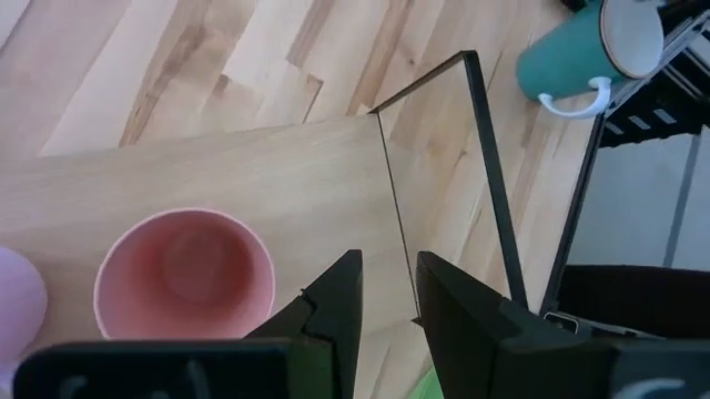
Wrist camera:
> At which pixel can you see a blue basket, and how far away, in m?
I don't see the blue basket anywhere in the frame.
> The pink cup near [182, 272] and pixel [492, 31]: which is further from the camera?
Pixel [492, 31] is the more distant one.
